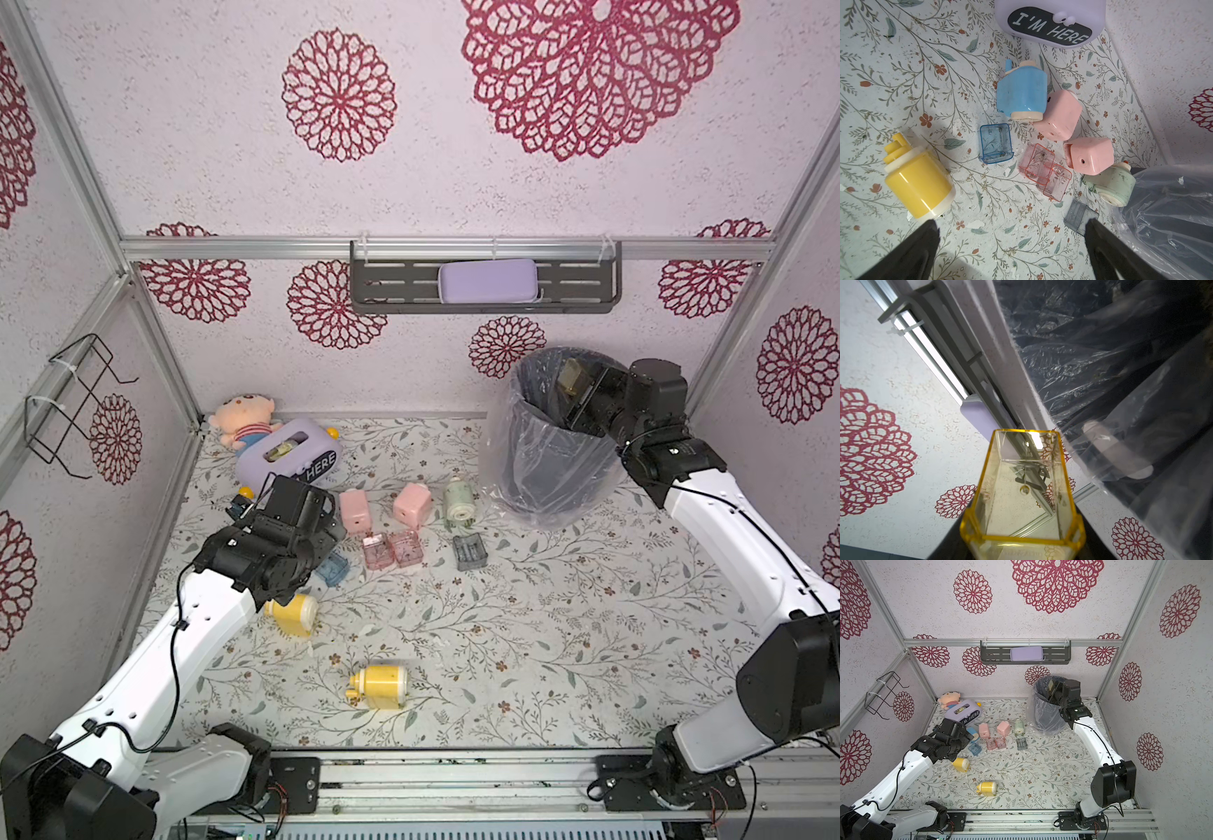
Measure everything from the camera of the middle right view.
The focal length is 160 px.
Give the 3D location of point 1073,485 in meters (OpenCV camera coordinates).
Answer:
(0.229, 0.297, 0.774)

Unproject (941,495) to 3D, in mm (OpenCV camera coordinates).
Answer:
(-265, 219, 481)

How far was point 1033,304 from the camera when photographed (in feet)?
0.512

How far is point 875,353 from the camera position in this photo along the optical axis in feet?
0.837

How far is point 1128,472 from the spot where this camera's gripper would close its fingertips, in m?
0.102

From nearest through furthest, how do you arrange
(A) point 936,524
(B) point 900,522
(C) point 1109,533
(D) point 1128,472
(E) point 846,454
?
(D) point 1128,472, (E) point 846,454, (B) point 900,522, (A) point 936,524, (C) point 1109,533

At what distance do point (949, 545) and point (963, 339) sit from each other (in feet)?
0.690

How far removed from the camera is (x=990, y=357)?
1.103ft

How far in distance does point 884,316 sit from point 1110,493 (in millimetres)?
325

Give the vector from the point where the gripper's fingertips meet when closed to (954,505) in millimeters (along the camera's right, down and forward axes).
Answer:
(-242, 219, 430)

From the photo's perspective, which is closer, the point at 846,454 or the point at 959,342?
the point at 959,342

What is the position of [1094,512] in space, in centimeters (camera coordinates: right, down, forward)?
(32.8, 41.3, 77.1)

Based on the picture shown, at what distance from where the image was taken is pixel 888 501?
0.415 meters

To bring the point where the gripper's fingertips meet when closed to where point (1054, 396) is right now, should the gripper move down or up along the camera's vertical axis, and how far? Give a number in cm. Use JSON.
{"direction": "up", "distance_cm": 7.8}

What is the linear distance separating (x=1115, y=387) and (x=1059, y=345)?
0.077 meters

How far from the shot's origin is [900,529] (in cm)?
48.9

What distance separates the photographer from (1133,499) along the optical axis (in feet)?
0.412

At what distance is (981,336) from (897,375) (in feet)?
0.564

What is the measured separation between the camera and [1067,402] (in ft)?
0.657

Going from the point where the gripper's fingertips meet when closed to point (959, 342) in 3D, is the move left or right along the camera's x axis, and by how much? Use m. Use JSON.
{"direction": "left", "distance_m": 0.085}

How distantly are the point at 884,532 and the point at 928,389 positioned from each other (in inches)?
18.46

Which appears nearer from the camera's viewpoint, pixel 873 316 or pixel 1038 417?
pixel 873 316

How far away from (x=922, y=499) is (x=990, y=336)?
0.469m

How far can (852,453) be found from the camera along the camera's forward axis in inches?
12.61

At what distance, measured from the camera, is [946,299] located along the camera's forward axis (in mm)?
184

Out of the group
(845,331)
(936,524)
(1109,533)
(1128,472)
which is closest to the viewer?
(1128,472)

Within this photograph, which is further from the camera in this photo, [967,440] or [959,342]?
[967,440]
